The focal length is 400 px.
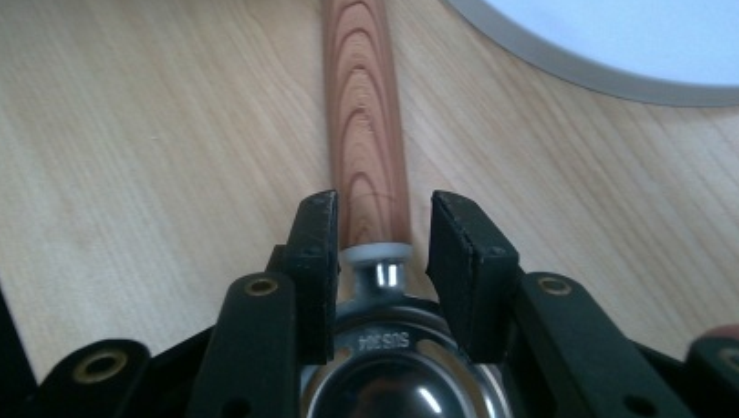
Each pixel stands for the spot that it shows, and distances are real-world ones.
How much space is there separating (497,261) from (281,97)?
0.322 ft

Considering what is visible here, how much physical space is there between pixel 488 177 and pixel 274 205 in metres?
0.07

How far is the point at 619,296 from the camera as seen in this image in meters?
0.12

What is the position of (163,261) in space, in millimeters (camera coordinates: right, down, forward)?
(-66, 17, 124)

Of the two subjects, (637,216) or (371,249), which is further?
(637,216)

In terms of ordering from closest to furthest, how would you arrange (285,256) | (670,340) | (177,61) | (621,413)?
(621,413), (285,256), (670,340), (177,61)

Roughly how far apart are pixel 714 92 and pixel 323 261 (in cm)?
14.1

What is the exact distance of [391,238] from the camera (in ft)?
0.30

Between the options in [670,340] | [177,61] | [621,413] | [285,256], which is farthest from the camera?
[177,61]

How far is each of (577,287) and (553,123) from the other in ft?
0.27

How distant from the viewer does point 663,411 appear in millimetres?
47

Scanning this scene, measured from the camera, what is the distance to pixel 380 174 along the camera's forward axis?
0.11 metres

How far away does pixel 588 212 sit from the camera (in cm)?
12.8

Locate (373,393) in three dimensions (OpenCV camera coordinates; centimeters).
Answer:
(0.1, 4.0, 8.5)

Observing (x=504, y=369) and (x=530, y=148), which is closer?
(x=504, y=369)

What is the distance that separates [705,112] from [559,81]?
1.96 inches

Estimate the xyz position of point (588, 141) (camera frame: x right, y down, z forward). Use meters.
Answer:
(0.074, -0.023, 0.134)

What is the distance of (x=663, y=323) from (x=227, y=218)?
139 mm

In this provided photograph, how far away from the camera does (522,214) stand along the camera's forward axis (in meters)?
0.13

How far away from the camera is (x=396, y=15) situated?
14.7 cm

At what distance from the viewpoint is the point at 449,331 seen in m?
0.09

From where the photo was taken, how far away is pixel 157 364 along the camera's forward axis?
59mm

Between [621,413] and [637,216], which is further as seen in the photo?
[637,216]
